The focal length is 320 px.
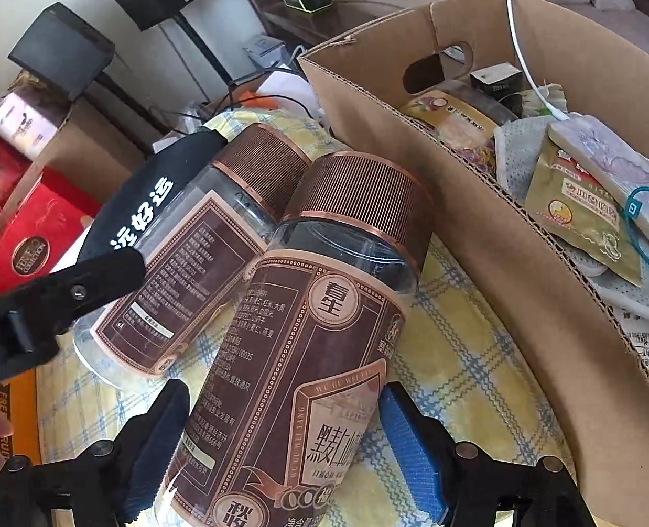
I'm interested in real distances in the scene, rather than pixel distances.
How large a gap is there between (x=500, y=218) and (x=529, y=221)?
15 millimetres

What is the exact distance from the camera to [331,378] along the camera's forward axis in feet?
0.300

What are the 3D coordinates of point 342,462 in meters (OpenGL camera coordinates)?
(0.007, -0.064, -0.091)

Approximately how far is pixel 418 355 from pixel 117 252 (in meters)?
0.133

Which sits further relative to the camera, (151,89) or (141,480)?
(151,89)

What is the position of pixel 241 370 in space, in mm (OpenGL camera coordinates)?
(-25, -32, -92)

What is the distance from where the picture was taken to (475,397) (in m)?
0.119

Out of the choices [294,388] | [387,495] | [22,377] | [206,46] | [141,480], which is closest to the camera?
[141,480]

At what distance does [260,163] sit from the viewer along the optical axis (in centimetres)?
14.9

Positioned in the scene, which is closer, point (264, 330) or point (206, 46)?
point (264, 330)

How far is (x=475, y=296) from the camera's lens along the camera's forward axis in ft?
0.502

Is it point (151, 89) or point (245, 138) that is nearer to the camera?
point (245, 138)

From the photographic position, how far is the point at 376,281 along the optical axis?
10.3cm

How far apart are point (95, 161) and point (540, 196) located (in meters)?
0.723

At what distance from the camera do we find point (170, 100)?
0.797 metres

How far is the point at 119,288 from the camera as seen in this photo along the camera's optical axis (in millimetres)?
102

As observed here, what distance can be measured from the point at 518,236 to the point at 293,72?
653 millimetres

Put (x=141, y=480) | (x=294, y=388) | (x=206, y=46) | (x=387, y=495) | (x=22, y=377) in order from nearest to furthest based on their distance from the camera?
(x=141, y=480) → (x=294, y=388) → (x=387, y=495) → (x=22, y=377) → (x=206, y=46)

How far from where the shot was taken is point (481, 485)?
0.183 ft

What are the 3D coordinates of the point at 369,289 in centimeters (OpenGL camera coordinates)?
(1.4, -0.8, -10.2)

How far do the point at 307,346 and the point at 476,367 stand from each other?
0.084 meters

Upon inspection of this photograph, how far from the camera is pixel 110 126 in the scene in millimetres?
638

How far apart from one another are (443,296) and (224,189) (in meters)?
0.118
